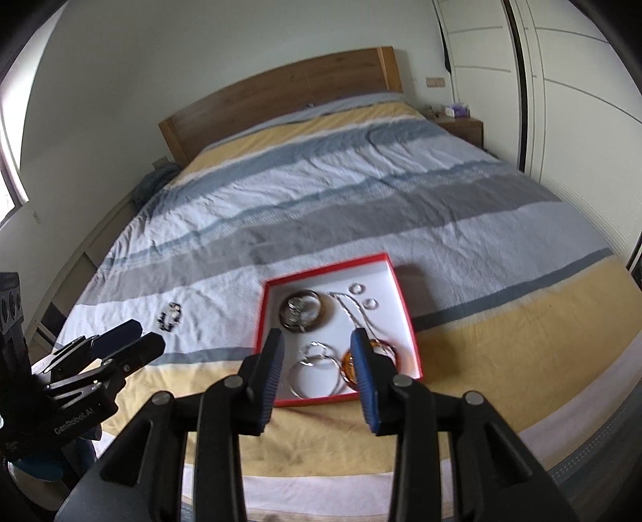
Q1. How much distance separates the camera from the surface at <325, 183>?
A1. It's 27.0 inches away.

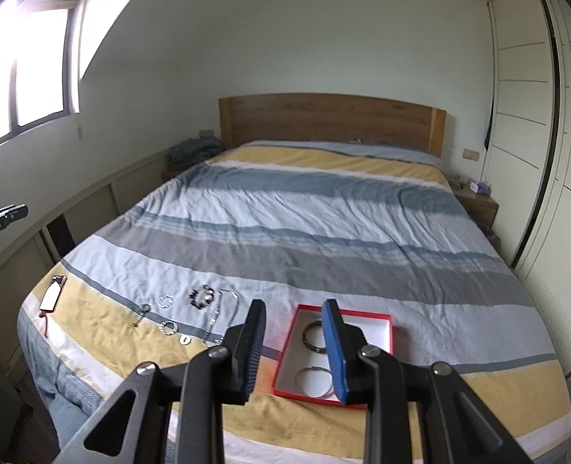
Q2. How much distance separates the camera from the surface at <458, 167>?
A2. It's 64.3 inches away.

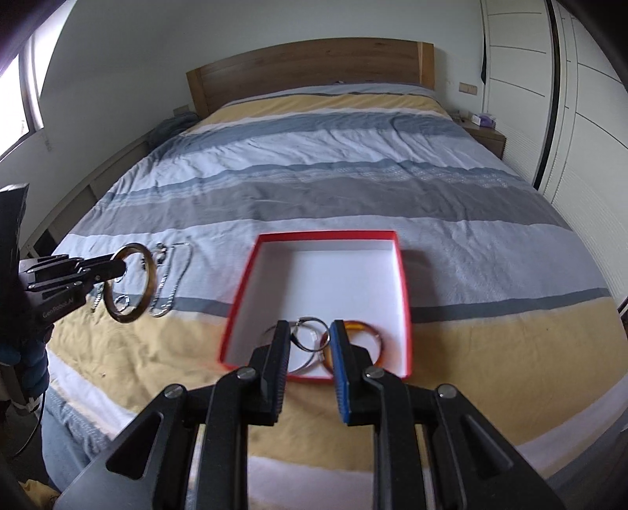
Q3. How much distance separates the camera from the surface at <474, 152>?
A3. It's 24.6 inches away.

